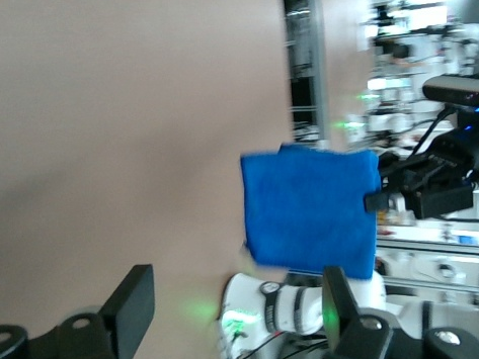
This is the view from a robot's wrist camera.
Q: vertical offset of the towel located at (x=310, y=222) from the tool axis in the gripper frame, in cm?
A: Down: 4.6 cm.
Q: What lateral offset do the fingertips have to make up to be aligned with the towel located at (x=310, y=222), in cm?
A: Right: 6.4 cm.
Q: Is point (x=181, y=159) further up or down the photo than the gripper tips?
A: Up.
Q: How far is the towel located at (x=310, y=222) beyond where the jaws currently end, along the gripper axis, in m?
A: 0.276 m.
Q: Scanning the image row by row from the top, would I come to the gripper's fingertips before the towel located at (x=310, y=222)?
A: No.
